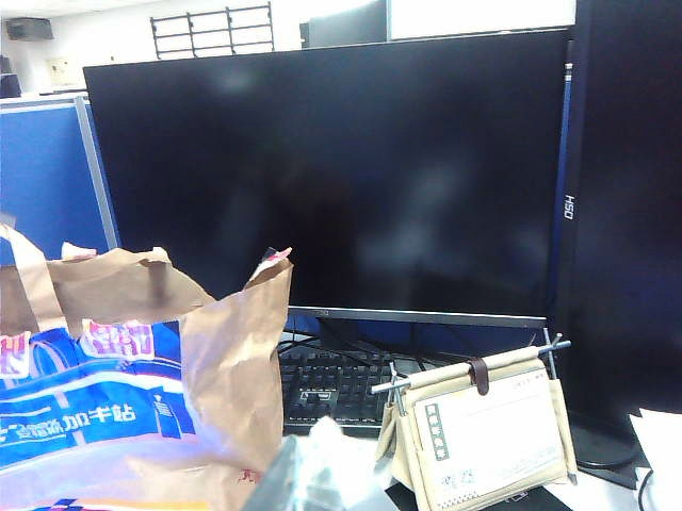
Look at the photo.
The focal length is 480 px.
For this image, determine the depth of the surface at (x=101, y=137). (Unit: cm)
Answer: Estimated at 67.9 centimetres.
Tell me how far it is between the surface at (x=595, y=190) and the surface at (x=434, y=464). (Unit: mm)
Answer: Roughly 345 millimetres in a straight line.
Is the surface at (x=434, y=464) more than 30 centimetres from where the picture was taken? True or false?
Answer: true
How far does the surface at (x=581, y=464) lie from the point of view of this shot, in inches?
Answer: Maybe 22.9 inches.
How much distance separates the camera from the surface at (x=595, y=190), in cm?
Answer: The camera is 53.2 centimetres from the surface at (x=595, y=190).
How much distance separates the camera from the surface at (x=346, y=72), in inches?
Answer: Roughly 22.9 inches from the viewpoint.
